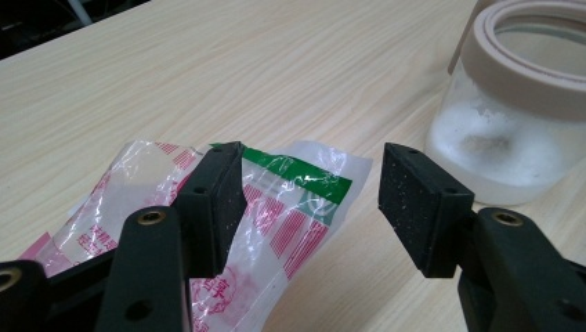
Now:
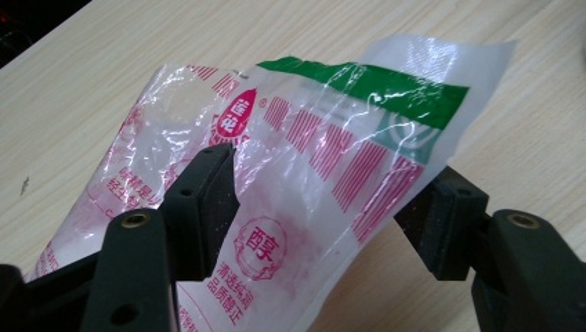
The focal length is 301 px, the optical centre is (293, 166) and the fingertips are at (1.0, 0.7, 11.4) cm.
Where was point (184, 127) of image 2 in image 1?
[148, 192]
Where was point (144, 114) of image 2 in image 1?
[114, 179]
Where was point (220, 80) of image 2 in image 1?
[179, 155]
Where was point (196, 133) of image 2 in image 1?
[158, 197]
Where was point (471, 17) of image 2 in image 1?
[362, 119]
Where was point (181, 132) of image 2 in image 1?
[146, 195]
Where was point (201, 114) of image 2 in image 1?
[163, 181]
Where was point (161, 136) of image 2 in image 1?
[128, 198]
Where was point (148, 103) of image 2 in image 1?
[119, 170]
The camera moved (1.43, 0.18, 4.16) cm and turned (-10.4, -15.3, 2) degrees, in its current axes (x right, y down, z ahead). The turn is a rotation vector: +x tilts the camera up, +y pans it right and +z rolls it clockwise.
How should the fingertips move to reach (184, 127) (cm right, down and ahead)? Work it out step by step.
In image 1: (148, 192)
Lens distortion: small
Without the rotation = (148, 192) rotated by (10.4, 15.3, -2) degrees = (238, 140)
Shift in x = 238 - 184 = 54 px
Pixels from centre = 238 - 293 = -55 px
Depth = (focal length * move right - pixels from centre * move ahead) / shift = (301 * 1.43 - (-55) * 4.16) / 54 = (430.43 - (-228.8)) / 54 = 659.23 / 54 = 12.2 cm
Right of the camera = (x - centre x) * depth / focal length = (184 - 293) * 12.2 / 301 = -4.4 cm
Down from the camera = (y - centre y) * depth / focal length = (127 - 166) * 12.2 / 301 = -1.6 cm
From the fingertips = (right, down, depth) - fingertips = (-4.4, -1.6, 12.2) - (1.0, 0.7, 11.4) = (-5.4, -2.3, 0.8) cm
Between the fingers? no
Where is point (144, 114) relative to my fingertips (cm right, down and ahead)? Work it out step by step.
In image 1: (114, 179)
Lens distortion: small
Without the rotation = (114, 179) rotated by (10.4, 15.3, -2) degrees = (209, 130)
Shift in x = 209 - 144 = 65 px
Pixels from centre = 209 - 293 = -84 px
Depth = (focal length * move right - pixels from centre * move ahead) / shift = (301 * 1.43 - (-84) * 4.16) / 65 = (430.43 - (-349.44)) / 65 = 779.87 / 65 = 12.0 cm
Right of the camera = (x - centre x) * depth / focal length = (144 - 293) * 12.0 / 301 = -5.9 cm
Down from the camera = (y - centre y) * depth / focal length = (114 - 166) * 12.0 / 301 = -2.1 cm
From the fingertips = (right, down, depth) - fingertips = (-5.9, -2.1, 12.0) - (1.0, 0.7, 11.4) = (-6.9, -2.8, 0.6) cm
Between the fingers? no
